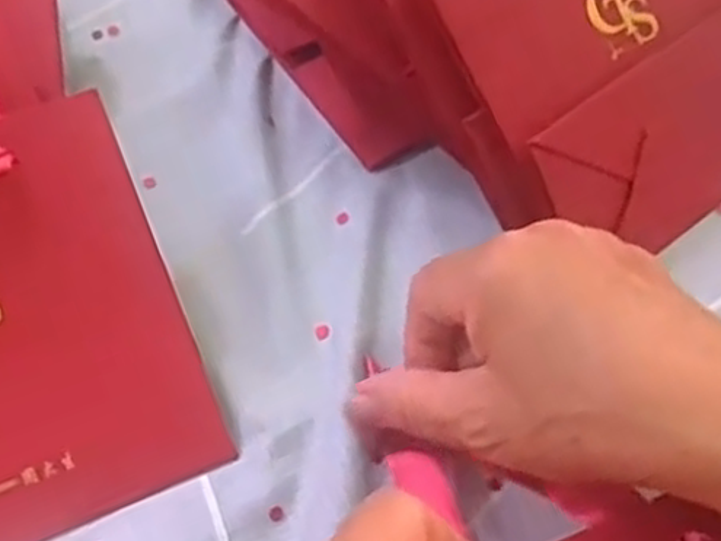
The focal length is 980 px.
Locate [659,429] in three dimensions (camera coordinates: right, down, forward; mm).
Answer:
(79, 42, 267)

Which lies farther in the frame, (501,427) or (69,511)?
(69,511)

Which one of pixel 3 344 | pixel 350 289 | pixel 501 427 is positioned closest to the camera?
pixel 501 427

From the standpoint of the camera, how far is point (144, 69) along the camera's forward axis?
1.414ft

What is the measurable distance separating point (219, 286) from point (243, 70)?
111 mm

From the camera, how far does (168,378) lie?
0.341 meters

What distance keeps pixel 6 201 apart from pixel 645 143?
23.4cm

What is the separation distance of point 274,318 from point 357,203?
2.41 inches

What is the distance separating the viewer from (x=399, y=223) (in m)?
0.390

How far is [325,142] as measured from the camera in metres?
0.412

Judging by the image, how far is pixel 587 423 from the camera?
0.907 ft

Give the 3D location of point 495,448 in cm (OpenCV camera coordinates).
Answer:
(4.0, 5.3, 29.7)

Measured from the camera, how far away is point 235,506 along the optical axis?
0.328 m

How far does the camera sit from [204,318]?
1.201ft

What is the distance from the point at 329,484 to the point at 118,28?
0.787ft

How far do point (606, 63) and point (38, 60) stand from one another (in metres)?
0.226

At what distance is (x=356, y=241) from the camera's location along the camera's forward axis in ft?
1.264

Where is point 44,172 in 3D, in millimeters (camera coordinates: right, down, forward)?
(-110, -34, 334)

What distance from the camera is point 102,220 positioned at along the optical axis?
0.341 meters

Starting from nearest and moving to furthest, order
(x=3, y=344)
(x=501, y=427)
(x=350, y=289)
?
(x=501, y=427) < (x=3, y=344) < (x=350, y=289)

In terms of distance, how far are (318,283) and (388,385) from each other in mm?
65

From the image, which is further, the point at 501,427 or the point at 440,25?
the point at 440,25
